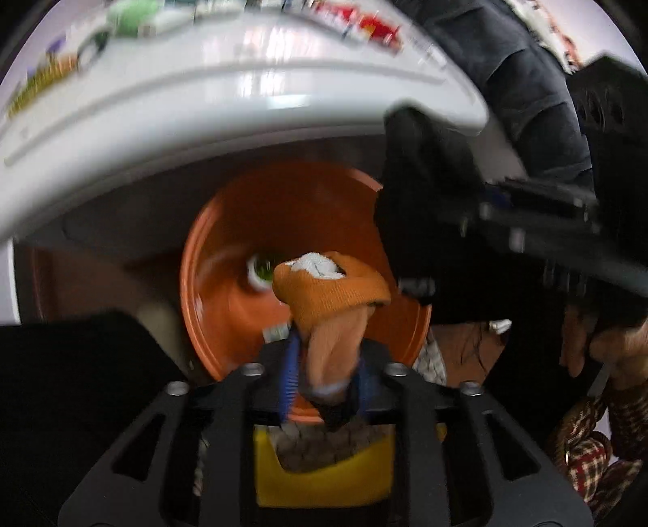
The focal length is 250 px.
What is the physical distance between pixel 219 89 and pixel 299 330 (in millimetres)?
167

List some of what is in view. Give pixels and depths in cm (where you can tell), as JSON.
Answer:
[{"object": "orange sock", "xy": [330, 292], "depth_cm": 9.6}, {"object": "white plastic table", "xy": [170, 106], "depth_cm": 11.9}, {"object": "orange bucket", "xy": [227, 292]}, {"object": "plaid sleeve", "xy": [587, 442]}]

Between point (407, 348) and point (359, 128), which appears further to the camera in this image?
point (407, 348)

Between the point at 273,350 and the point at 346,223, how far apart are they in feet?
0.803

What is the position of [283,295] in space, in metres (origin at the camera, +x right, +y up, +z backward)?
(-0.019, -0.015, -0.112)

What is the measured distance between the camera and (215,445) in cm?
4.6

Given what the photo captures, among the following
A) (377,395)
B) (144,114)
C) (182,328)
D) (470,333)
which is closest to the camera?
(377,395)

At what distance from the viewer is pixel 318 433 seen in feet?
1.399

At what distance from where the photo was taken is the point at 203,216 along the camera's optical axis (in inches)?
7.59

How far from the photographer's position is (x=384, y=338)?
0.262 metres

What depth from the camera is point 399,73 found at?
0.678ft

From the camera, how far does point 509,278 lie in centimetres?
7.1

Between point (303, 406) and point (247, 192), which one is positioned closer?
point (303, 406)

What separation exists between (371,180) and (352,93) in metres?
0.096

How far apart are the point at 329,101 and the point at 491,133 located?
1.106 feet

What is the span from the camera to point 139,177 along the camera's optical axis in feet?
0.394

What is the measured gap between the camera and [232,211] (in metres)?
0.232

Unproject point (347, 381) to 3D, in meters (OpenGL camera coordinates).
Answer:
(0.009, -0.048, -0.094)
